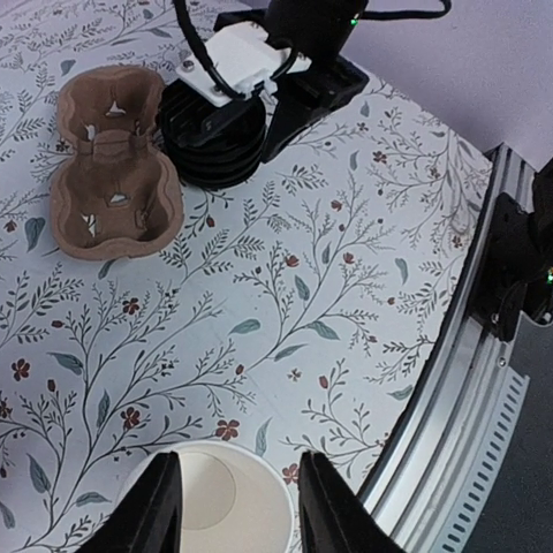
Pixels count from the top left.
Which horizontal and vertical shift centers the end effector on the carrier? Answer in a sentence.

The offset is 105 mm to the left and 36 mm up.

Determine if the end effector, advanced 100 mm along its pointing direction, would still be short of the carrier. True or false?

True.

